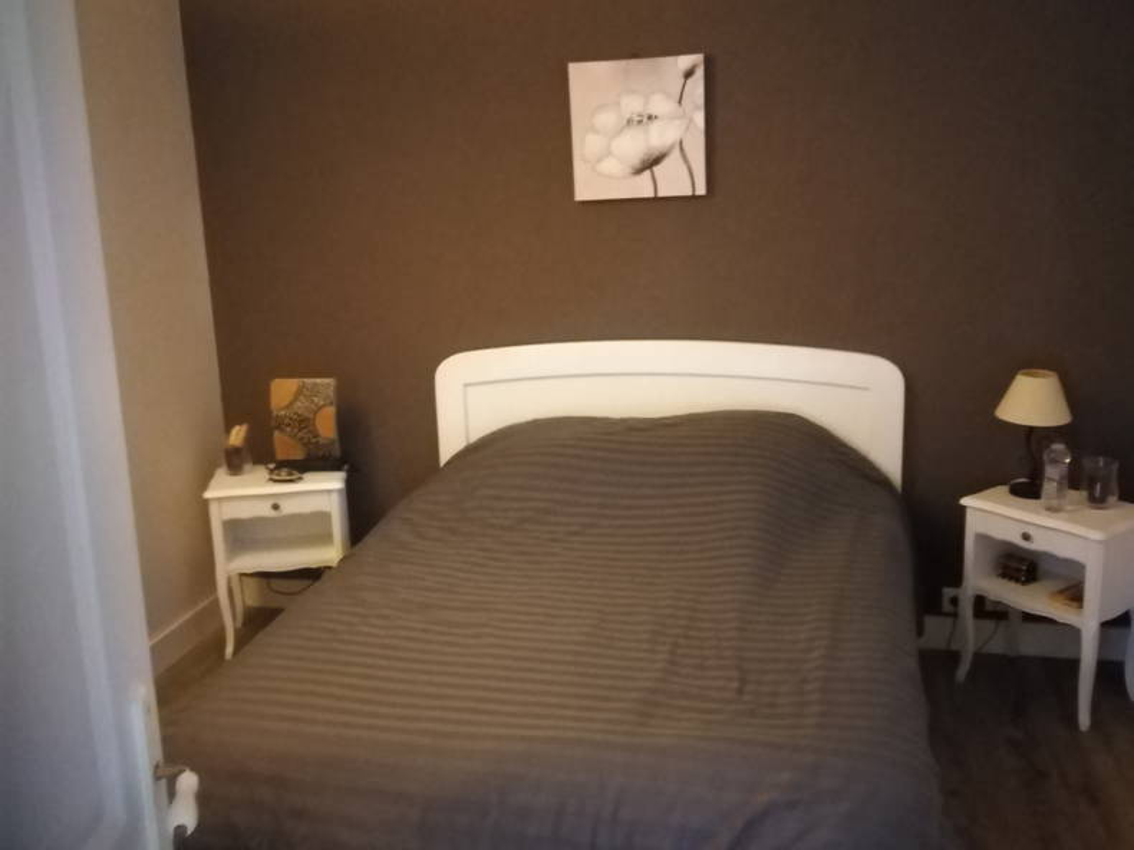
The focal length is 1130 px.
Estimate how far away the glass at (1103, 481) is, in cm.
315.7
